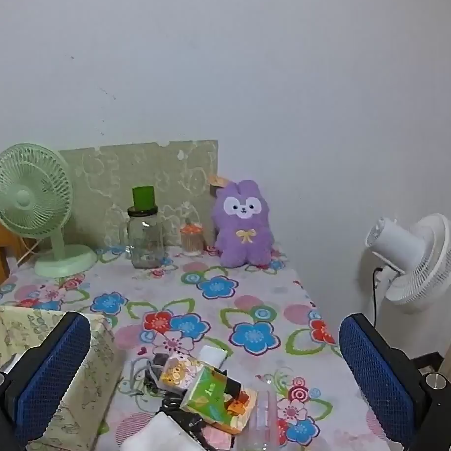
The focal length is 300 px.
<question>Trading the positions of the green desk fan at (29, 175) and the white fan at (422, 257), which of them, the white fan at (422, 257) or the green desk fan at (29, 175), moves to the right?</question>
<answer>the green desk fan</answer>
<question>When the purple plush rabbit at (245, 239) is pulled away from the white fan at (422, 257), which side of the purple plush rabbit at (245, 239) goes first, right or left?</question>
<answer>left</answer>
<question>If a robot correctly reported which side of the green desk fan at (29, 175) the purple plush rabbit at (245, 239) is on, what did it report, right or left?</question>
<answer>right</answer>
